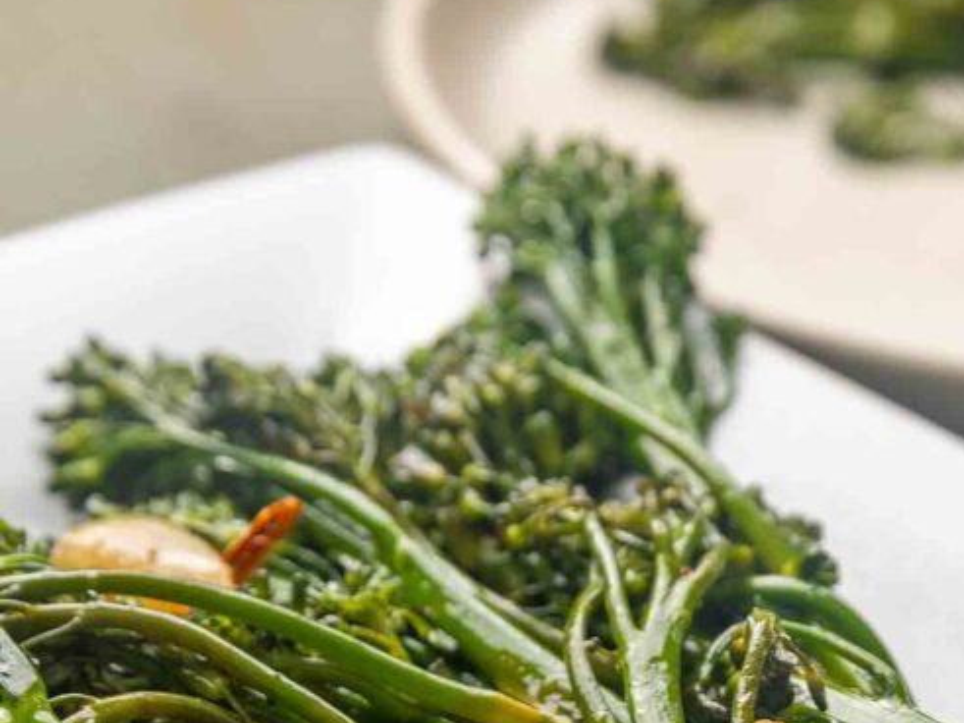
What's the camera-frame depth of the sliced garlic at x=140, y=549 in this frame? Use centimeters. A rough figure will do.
Approximately 33 cm.
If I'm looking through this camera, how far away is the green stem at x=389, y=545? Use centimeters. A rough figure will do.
I'd estimate 33 cm.
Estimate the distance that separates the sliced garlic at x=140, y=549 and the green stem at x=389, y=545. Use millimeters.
It's about 29 mm.
